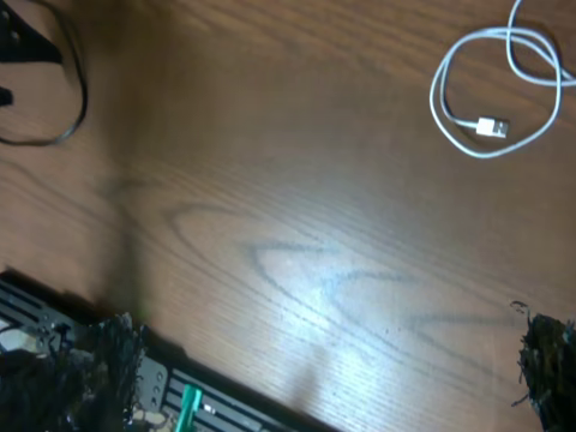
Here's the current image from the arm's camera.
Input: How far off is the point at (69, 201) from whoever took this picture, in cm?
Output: 53.0 centimeters
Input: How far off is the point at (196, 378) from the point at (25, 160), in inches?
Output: 14.5 inches
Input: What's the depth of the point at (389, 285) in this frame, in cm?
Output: 39.3 centimeters
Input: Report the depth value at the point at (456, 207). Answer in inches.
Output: 14.2 inches
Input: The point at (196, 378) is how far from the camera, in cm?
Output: 47.3 centimeters
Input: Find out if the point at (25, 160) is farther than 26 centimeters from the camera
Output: yep
